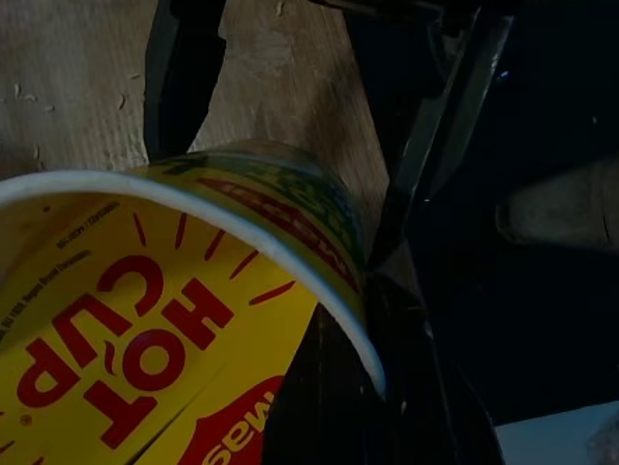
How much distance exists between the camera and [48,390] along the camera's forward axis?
104mm

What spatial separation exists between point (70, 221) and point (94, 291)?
0.61 inches

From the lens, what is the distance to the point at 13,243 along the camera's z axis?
0.313 feet

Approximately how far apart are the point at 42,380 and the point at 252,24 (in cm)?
20.8

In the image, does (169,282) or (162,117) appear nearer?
(169,282)

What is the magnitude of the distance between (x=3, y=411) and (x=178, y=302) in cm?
3.7

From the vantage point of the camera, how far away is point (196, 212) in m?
0.065

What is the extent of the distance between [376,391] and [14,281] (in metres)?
0.069

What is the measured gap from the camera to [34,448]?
10.1 cm

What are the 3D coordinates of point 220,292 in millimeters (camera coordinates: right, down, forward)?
(-19, 13, 121)

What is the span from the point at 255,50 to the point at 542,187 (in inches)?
15.28

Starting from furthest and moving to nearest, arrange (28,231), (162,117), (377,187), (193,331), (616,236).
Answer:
(616,236), (377,187), (162,117), (193,331), (28,231)

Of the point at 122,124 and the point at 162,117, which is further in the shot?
the point at 122,124

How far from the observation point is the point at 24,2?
0.282 meters

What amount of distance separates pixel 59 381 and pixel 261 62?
0.195 metres

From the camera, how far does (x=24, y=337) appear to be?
0.102 meters

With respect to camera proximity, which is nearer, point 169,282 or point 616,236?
point 169,282

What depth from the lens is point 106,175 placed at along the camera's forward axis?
0.065m

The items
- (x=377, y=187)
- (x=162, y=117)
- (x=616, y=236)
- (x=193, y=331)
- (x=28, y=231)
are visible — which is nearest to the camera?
(x=28, y=231)

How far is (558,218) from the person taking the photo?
521 mm

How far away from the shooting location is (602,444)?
84.2 cm

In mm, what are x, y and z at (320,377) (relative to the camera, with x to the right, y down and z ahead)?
(1, 18, 71)

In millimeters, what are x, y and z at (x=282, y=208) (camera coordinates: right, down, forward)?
(-4, -3, 76)
